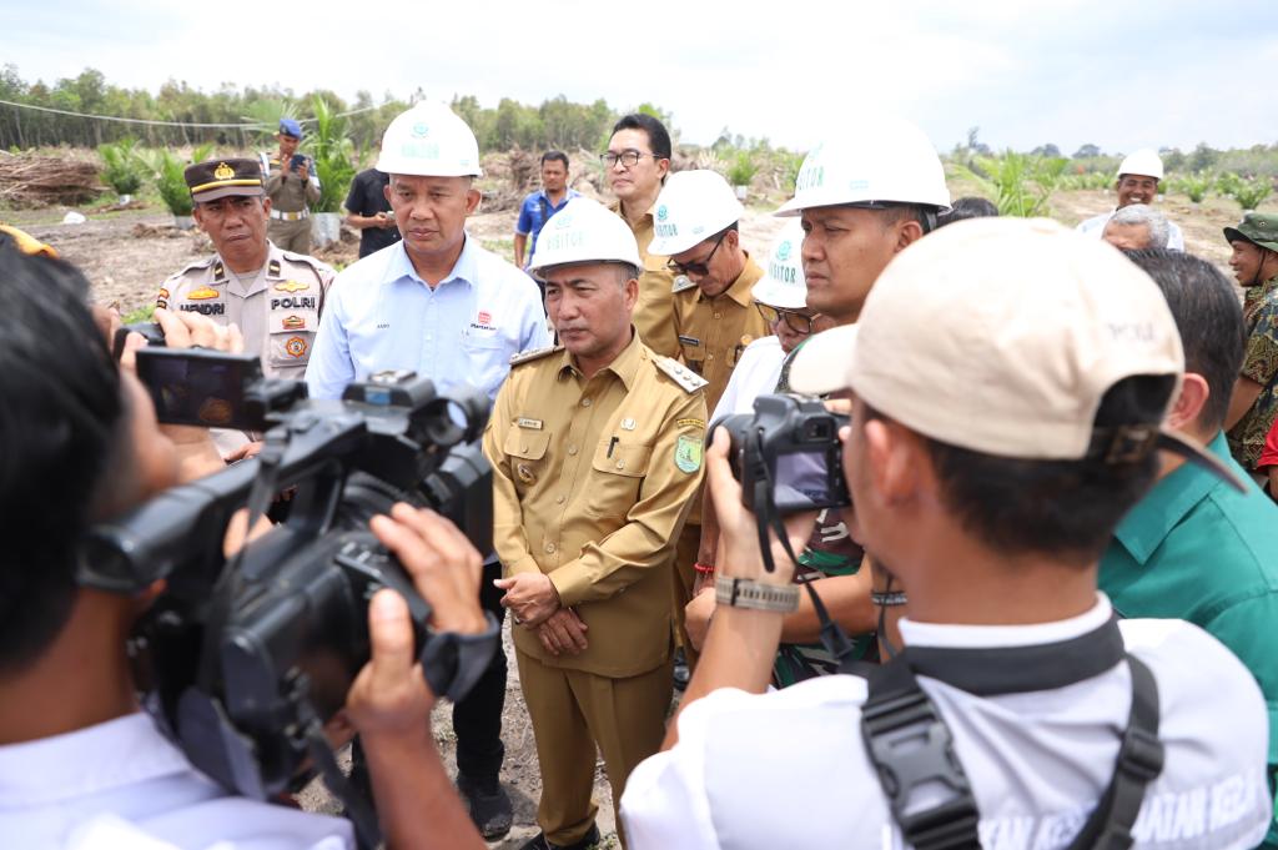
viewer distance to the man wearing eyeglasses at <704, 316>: 3.16 metres.
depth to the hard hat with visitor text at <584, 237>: 2.27 metres.
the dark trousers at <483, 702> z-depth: 2.39 metres.
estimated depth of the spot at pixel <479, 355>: 2.57 metres.
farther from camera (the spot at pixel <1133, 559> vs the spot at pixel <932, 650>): The spot at pixel <1133, 559>.
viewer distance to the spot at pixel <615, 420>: 2.18 metres.
